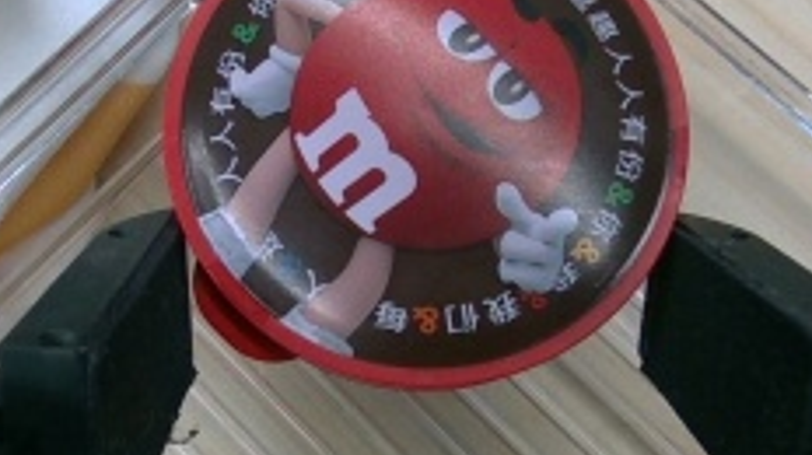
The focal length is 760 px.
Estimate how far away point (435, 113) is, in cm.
7.8
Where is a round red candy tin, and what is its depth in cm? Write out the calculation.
Position in the image: (428, 134)
Endpoints: (166, 138), (684, 138)
Apparent size = 684 - 166 = 518 px
True size ≈ 5.4 cm
Depth = focal length × true size / apparent size = 760 × 5.4 / 518 = 7.9 cm
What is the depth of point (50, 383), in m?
0.066
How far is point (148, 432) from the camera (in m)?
0.081
